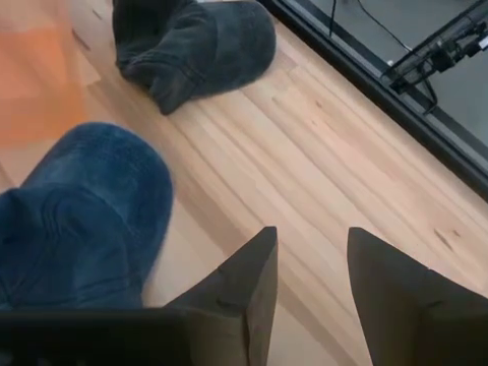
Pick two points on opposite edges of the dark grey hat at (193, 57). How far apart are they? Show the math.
Real span: about 18.8 cm
Endpoints: (117, 57), (272, 57)
Span in the image = 272 - 117 = 155 px
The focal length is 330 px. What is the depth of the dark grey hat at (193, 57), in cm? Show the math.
Depth = focal length * real span / span in the image = 330 * 18.8 / 155 = 40.0 cm
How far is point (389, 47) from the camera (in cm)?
170.0
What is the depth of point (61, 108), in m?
0.327
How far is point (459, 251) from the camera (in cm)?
36.7
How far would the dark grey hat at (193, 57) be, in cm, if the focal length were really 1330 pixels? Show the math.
Depth = focal length * real span / span in the image = 1330 * 18.8 / 155 = 161.3 cm
